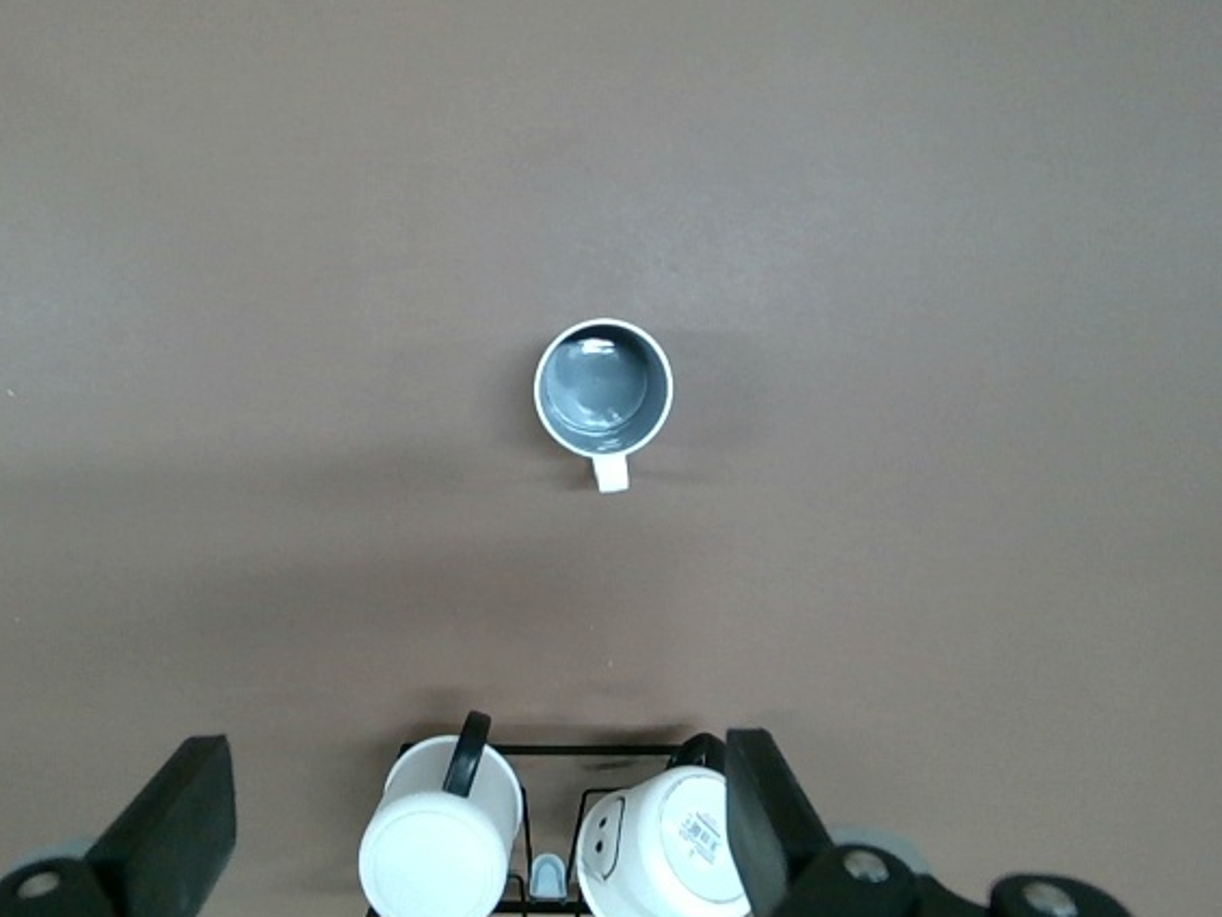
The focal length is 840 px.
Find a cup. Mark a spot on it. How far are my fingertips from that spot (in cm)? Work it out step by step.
Where the fingertips would meet: at (480, 747), depth ~ 16.4 cm
Cup: at (446, 822), depth ~ 47.1 cm
Ahead = object depth - fingertip depth = 47.1 - 16.4 = 30.7 cm
Right of the fingertips ~ -3.9 cm
Down from the fingertips ~ 15.5 cm
Straight-line distance = sqrt(ahead**2 + right**2 + down**2) = sqrt(30.7**2 + (-3.9)**2 + 15.5**2) = 34.6 cm
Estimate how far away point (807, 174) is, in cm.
56.1
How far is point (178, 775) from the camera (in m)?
0.133
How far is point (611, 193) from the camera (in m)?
0.569
